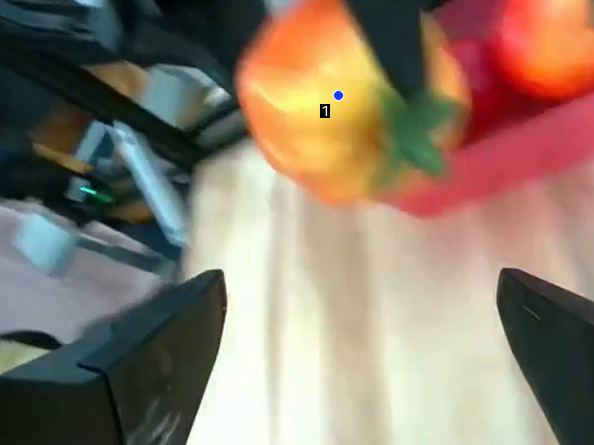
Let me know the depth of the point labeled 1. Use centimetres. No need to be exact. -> 12 cm
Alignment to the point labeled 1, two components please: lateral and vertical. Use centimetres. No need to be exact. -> 1 cm left; 5 cm up
